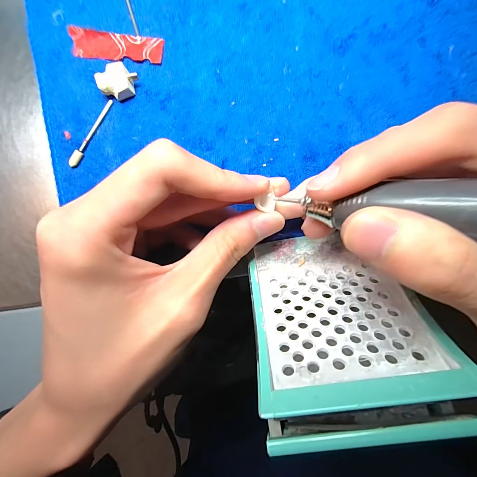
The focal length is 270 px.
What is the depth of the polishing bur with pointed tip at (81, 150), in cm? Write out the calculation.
Edges: (112, 99), (70, 167)
Actual size ≈ 5.0 cm
Size in pixels = √((112 - 70)² + (167 - 99)²) = 80 px
Distance from the camera = focal length · actual size / size in pixels = 270 · 5.0 / 80 = 16.9 cm
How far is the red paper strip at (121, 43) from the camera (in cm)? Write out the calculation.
Edges: (69, 35), (163, 49)
Actual size ≈ 5.9 cm
Size in pixels = √((163 - 69)² + (49 - 35)²) = 95 px
Distance from the camera = focal length · actual size / size in pixels = 270 · 5.9 / 95 = 16.8 cm
